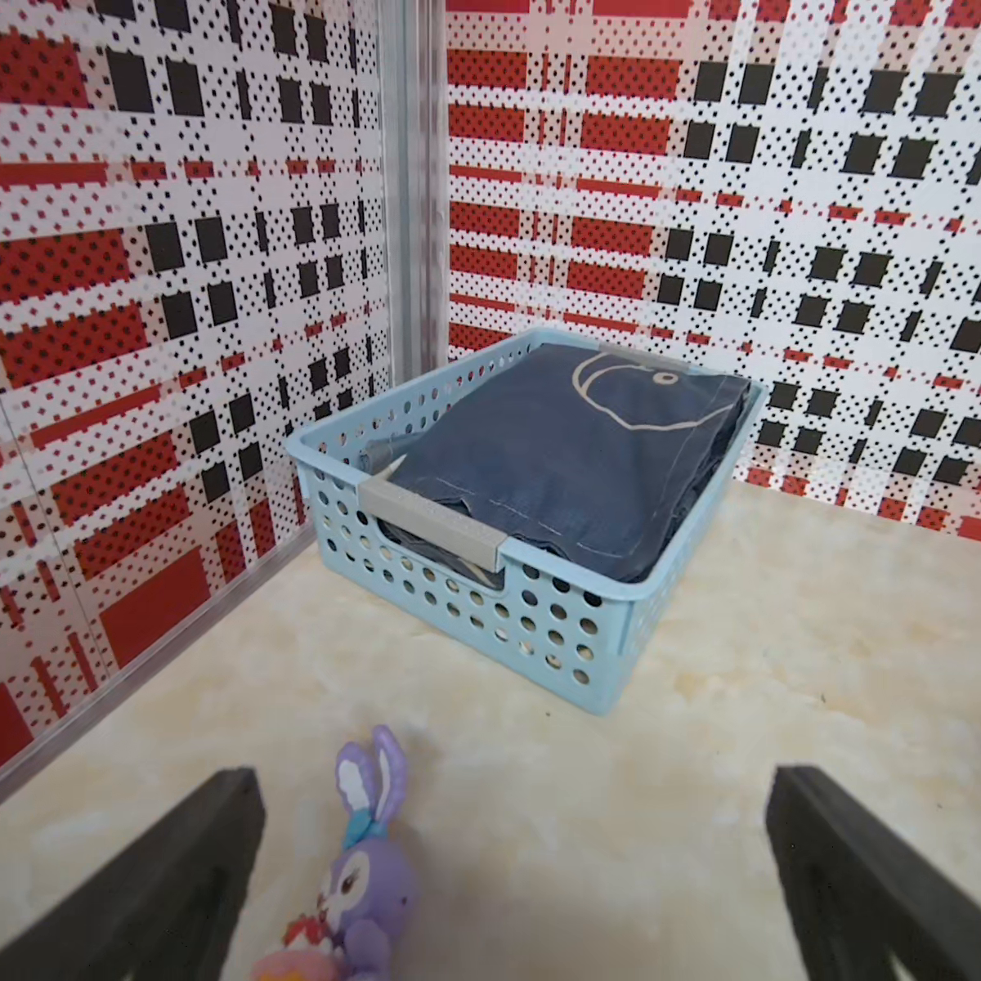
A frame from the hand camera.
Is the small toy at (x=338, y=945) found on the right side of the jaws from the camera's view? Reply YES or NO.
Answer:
NO.
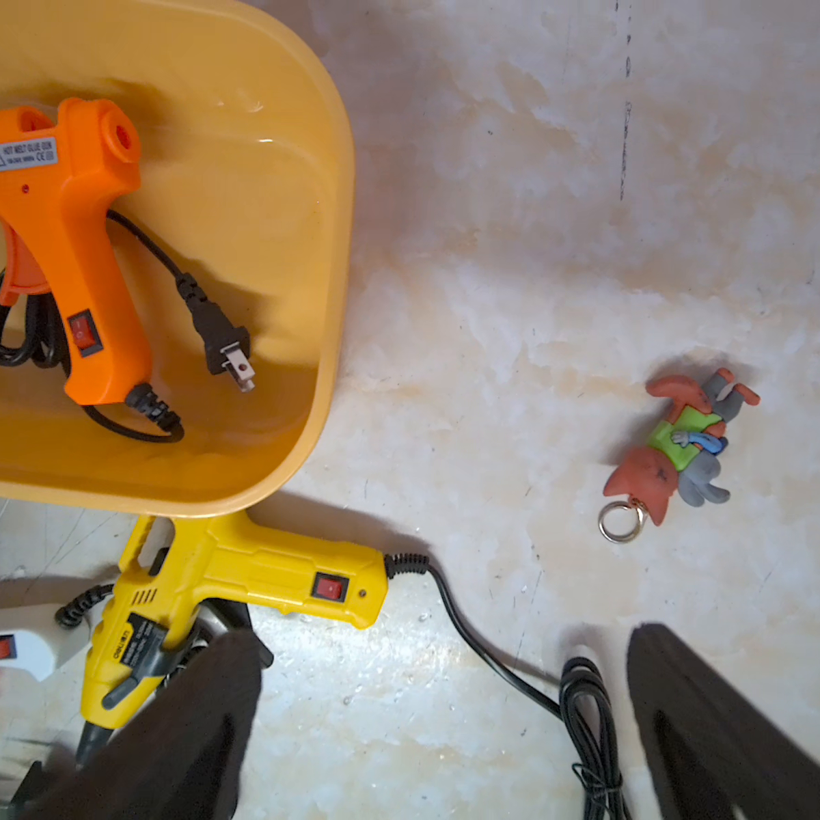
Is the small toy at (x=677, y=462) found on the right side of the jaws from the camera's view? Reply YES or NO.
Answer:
YES.
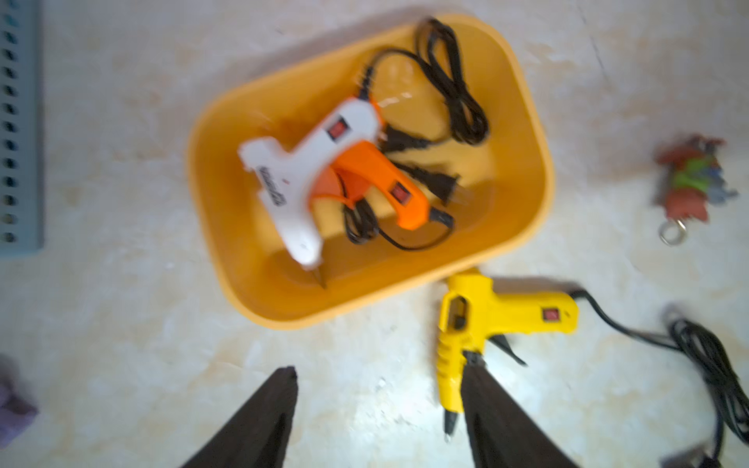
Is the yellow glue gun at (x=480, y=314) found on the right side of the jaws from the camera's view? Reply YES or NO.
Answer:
YES.
